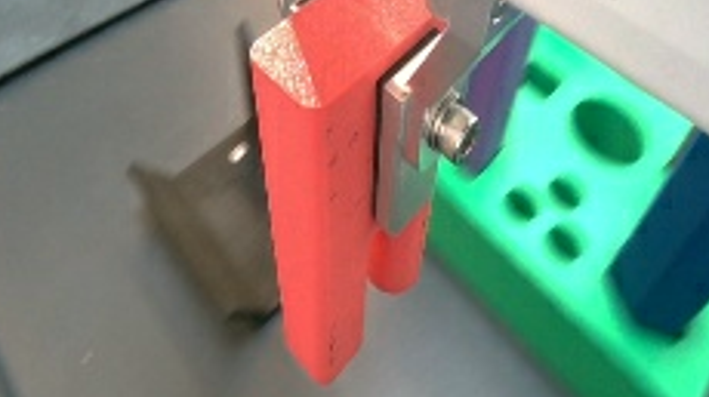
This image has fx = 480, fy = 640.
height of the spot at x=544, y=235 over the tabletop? About 5.0 cm
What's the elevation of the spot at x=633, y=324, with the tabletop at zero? About 5.1 cm
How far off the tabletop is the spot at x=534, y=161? About 5.0 cm
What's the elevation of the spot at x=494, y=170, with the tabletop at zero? About 5.0 cm
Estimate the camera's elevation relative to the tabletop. About 28.4 cm
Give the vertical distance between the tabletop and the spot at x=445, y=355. About 0.0 cm
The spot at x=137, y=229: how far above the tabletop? About 0.0 cm
